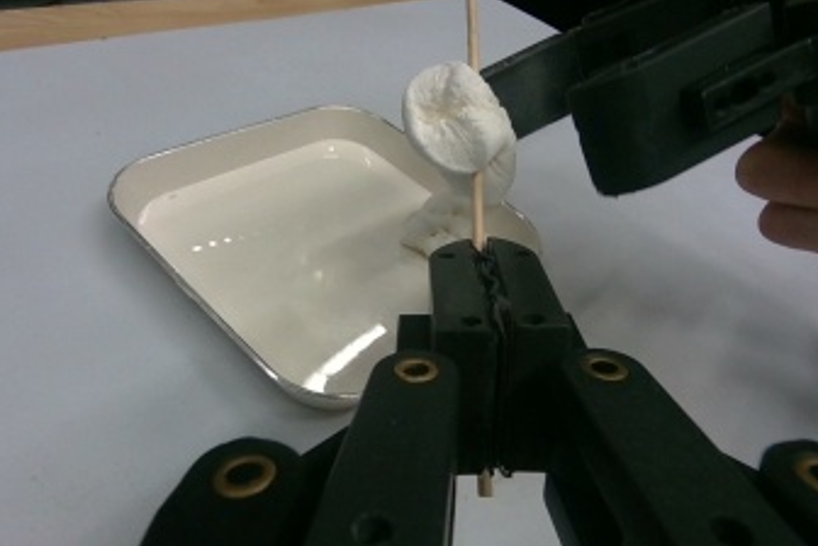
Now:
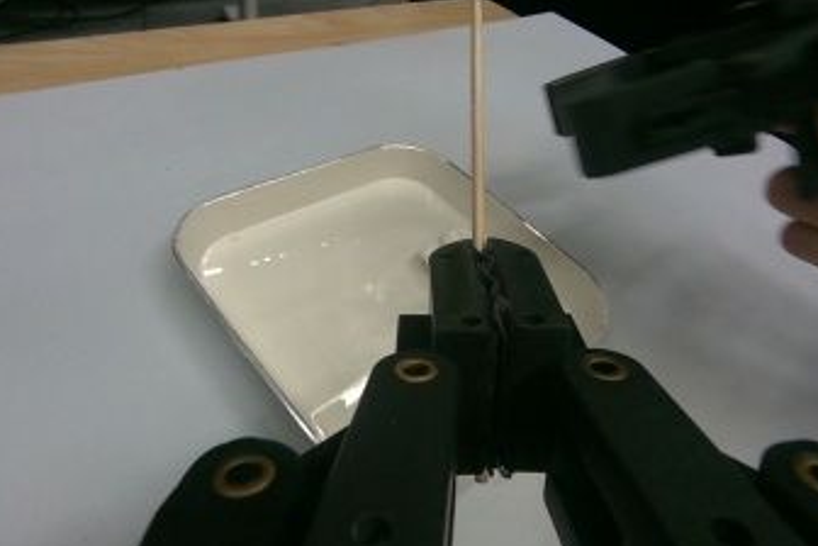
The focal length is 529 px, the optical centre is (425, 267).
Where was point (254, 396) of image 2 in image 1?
[203, 339]
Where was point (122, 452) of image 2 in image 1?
[69, 397]
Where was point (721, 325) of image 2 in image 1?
[648, 262]
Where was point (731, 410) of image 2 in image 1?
[659, 333]
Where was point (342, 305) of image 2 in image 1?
[287, 255]
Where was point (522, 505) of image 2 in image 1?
hidden
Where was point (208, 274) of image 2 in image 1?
[148, 230]
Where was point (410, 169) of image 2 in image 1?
[347, 130]
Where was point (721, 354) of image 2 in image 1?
[648, 286]
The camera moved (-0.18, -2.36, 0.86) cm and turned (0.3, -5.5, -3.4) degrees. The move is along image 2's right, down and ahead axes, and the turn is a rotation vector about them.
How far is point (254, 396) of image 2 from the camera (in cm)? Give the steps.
Same point in image 1: (203, 339)
Lens distortion: small
With the camera's turn undone = (203, 339) rotated by (-0.3, 5.5, 3.4) degrees = (257, 328)
Disparity in y = 328 - 396 = -68 px
Pixels from centre = 328 - 267 = 61 px
Depth = (focal length * move down - pixels from centre * move ahead) / disparity = (529 * (-2.36) - 61 * 0.86) / (-68) = (-1248.44 - 52.46) / (-68) = -1300.9 / (-68) = 19.1 cm
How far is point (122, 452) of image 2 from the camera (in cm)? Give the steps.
Same point in image 1: (69, 397)
Lens distortion: small
With the camera's turn undone = (69, 397) rotated by (-0.3, 5.5, 3.4) degrees = (132, 374)
Disparity in y = 374 - 452 = -78 px
Pixels from centre = 374 - 267 = 107 px
Depth = (focal length * move down - pixels from centre * move ahead) / disparity = (529 * (-2.36) - 107 * 0.86) / (-78) = (-1248.44 - 92.02) / (-78) = -1340.46 / (-78) = 17.2 cm
